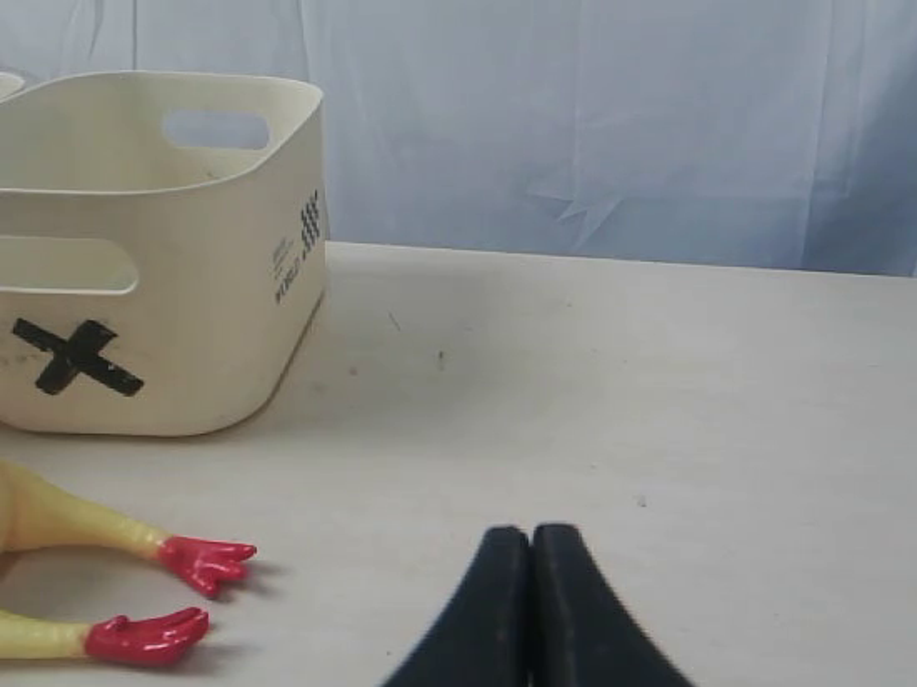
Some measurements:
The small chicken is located 32.8 cm from the end effector's fingertips.
